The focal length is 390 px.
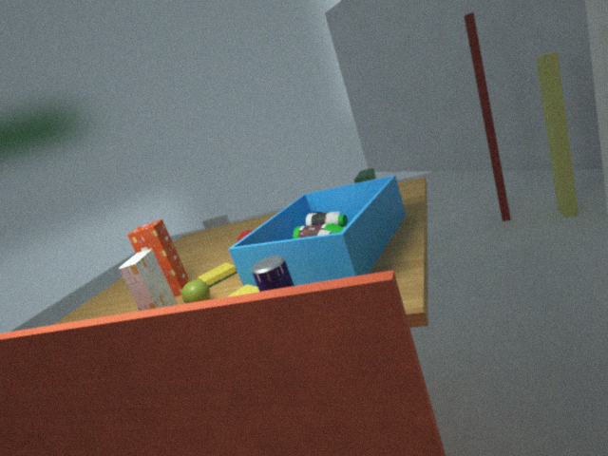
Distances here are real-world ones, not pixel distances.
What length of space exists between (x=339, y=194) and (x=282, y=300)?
2.534 feet

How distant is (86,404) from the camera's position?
610 millimetres

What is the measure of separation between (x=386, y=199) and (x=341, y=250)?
28.0 cm

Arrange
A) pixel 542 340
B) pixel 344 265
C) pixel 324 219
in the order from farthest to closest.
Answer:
1. pixel 542 340
2. pixel 324 219
3. pixel 344 265

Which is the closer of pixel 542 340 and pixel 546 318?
pixel 542 340

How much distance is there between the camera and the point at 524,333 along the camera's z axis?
72.37 inches

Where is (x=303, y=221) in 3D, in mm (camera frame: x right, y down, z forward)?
(-1, -19, 1196)

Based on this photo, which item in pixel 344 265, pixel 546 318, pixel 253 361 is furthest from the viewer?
pixel 546 318

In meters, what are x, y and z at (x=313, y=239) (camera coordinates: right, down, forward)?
(0.018, 0.024, 0.795)

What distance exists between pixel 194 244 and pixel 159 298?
72.9cm

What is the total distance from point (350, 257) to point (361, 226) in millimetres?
96

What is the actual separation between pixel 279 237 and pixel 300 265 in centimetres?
25.7

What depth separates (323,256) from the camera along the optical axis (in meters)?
0.801

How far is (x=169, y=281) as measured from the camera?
1.070 meters

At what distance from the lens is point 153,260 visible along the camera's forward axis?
912mm

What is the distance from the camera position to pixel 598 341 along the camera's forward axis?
5.434 ft

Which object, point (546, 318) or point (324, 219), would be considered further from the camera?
point (546, 318)

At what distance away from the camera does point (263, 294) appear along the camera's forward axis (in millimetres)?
450

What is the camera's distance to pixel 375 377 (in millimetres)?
435

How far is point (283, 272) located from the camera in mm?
720

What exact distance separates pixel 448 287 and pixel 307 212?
5.092 ft

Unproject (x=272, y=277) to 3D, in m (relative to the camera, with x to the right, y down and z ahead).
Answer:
(-0.058, 0.090, 0.709)

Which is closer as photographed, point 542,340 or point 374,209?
point 374,209
